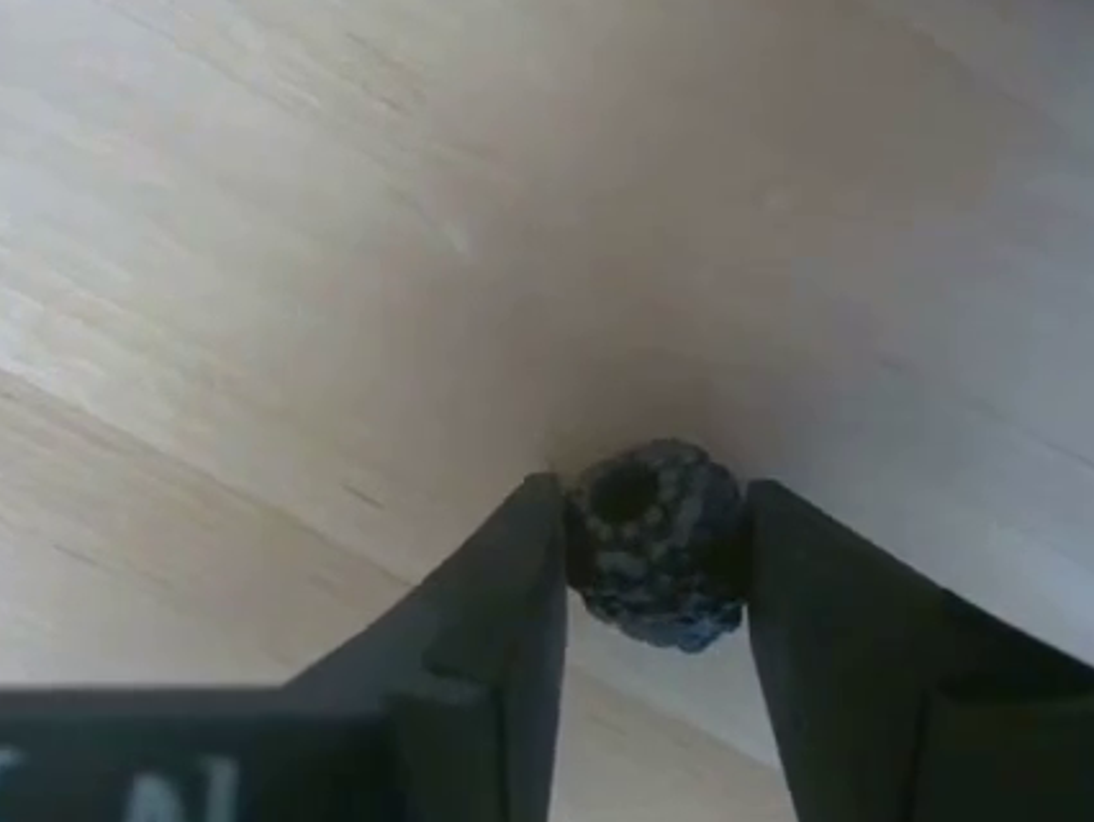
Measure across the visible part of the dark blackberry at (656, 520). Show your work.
Physical size ≈ 2.5 cm
Edges: (656, 440), (656, 646)
Apparent size = 646 - 440 = 206 px
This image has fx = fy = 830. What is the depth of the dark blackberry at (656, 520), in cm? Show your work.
Distance = focal length × physical size / apparent size = 830 × 2.5 / 206 = 10.1 cm
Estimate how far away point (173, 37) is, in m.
0.100
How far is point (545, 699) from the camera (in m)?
0.078
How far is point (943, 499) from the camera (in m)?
0.112
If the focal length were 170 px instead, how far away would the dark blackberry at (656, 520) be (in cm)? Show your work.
Distance = focal length × physical size / apparent size = 170 × 2.5 / 206 = 2.1 cm
